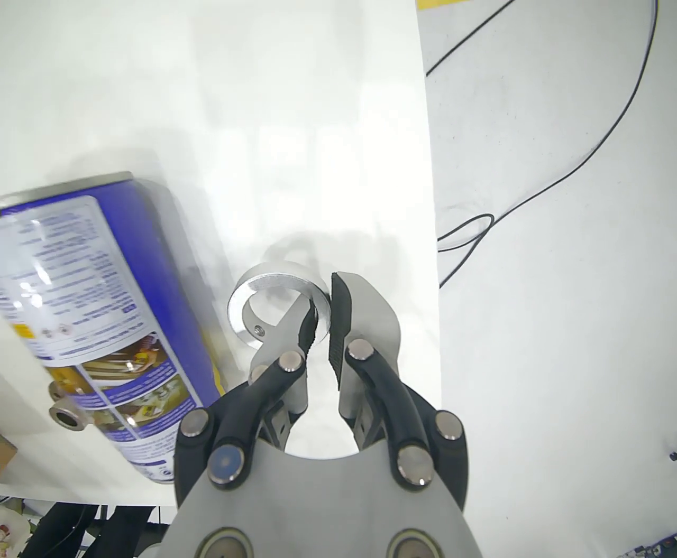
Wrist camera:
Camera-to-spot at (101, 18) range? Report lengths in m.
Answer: Approximately 0.089 metres.
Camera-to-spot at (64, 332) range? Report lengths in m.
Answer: Approximately 0.086 metres.
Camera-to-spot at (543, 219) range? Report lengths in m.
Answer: Approximately 0.706 metres.
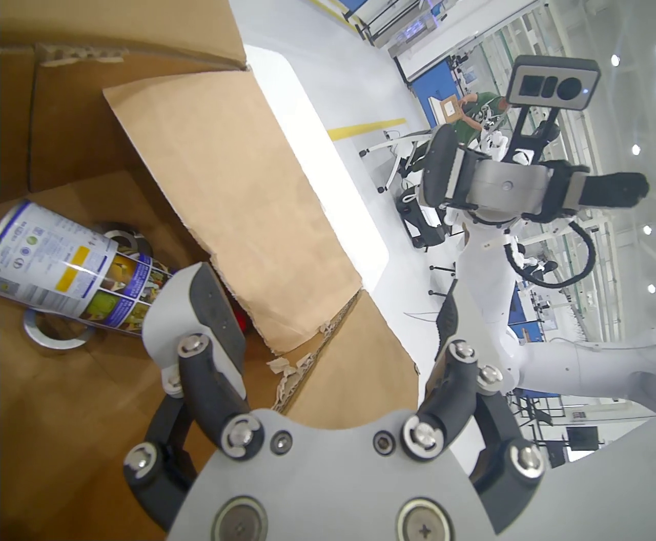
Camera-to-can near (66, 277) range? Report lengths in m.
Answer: Approximately 0.146 metres.
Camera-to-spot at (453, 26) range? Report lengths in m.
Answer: Approximately 3.747 metres.
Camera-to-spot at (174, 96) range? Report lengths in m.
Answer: Approximately 0.166 metres.
